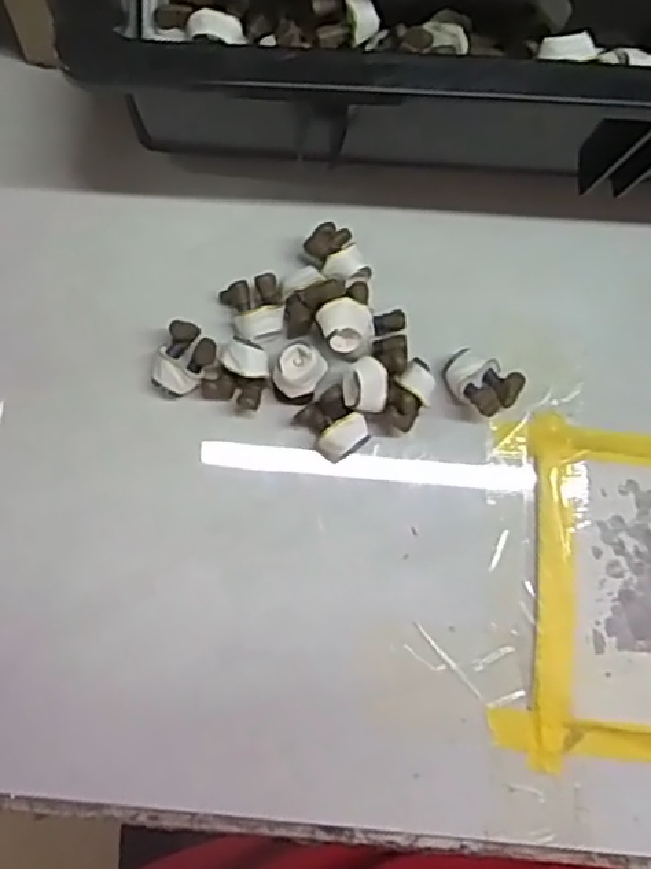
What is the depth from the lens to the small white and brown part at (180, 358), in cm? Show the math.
Edge pixels: (179, 319), (179, 397)
Actual span parallel to the image plane ≈ 3.4 cm
Span in the image = 397 − 319 = 78 px
Focal length ≈ 820 px
Distance from the camera = focal length × actual span / span in the image = 820 × 3.4 / 78 = 35.7 cm
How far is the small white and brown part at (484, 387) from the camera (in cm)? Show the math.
Edge pixels: (444, 365), (516, 401)
Actual span parallel to the image plane ≈ 3.5 cm
Span in the image = √((516 − 444)² + (401 − 365)²) = 80 px
Distance from the camera = focal length × actual span / span in the image = 820 × 3.5 / 80 = 35.9 cm
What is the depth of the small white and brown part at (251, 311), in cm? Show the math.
Edge pixels: (262, 273), (262, 343)
Actual span parallel to the image plane ≈ 3.1 cm
Span in the image = 343 − 273 = 70 px
Distance from the camera = focal length × actual span / span in the image = 820 × 3.1 / 70 = 36.3 cm
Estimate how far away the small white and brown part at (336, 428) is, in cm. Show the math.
Edge pixels: (312, 400), (354, 453)
Actual span parallel to the image plane ≈ 2.9 cm
Span in the image = √((354 − 312)² + (453 − 400)²) = 68 px
Distance from the camera = focal length × actual span / span in the image = 820 × 2.9 / 68 = 35.0 cm
